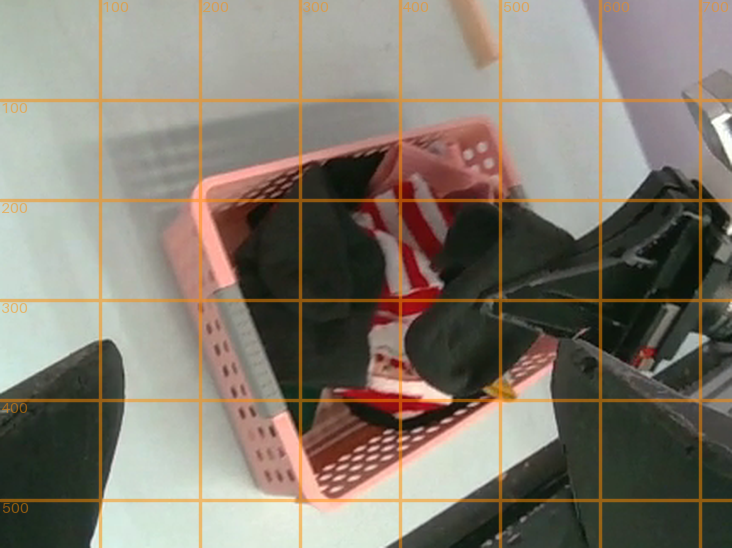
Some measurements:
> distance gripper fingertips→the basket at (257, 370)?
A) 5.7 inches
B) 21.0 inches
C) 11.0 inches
C)
